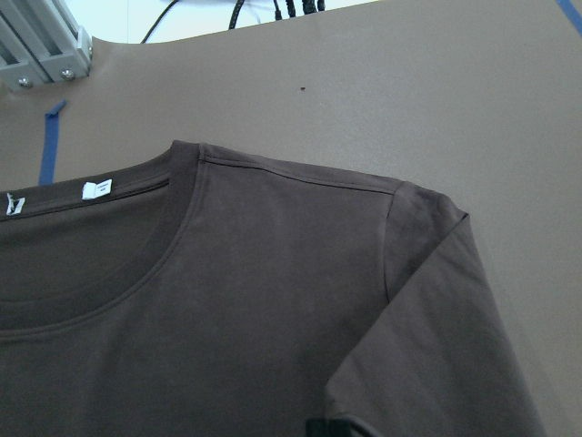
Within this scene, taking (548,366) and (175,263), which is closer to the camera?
(548,366)

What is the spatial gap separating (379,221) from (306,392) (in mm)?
106

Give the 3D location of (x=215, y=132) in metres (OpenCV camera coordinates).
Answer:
(-0.054, -0.060, 0.296)

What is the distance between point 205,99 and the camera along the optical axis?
0.311m

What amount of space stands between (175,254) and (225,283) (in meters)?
0.037

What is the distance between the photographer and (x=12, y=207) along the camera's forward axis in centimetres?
27.8

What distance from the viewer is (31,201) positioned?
11.00 inches

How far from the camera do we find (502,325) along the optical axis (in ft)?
0.724

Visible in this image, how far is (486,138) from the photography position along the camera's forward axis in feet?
0.907

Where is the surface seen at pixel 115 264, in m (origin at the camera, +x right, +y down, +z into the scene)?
(-0.107, 0.029, 0.254)

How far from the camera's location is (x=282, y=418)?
0.681 ft

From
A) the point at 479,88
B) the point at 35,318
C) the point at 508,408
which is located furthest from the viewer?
the point at 479,88

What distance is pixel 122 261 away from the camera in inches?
10.03

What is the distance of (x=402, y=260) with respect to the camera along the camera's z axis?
24.1cm

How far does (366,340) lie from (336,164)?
114mm

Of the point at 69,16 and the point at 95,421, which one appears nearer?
the point at 95,421

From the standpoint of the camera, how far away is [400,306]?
0.229m

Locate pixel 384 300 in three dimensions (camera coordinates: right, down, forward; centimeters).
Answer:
(5.1, 4.6, 23.1)

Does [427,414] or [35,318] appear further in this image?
[35,318]

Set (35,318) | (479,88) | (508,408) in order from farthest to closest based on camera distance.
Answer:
(479,88) > (35,318) > (508,408)

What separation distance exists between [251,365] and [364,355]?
0.194ft

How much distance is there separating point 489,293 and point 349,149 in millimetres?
122

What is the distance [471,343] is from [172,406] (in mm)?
157
